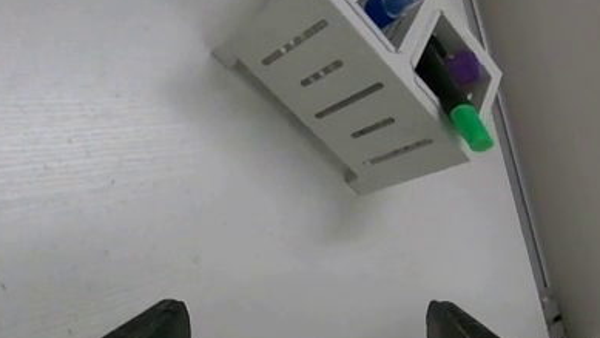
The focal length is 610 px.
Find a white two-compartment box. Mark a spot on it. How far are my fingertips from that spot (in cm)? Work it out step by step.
Where the fingertips would meet: pixel (306, 312), depth ≈ 14.9 cm
White two-compartment box: pixel (337, 68), depth ≈ 45.9 cm
Ahead = object depth - fingertip depth = 45.9 - 14.9 = 31.0 cm
Right of the fingertips ≈ 1.1 cm
Down from the fingertips ≈ -15.1 cm
Distance = √(ahead² + right² + down²) = √(31.0² + 1.1² + (-15.1)²) = 34.5 cm
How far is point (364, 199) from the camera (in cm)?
58.0
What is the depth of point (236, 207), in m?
0.486
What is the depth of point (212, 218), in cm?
47.0
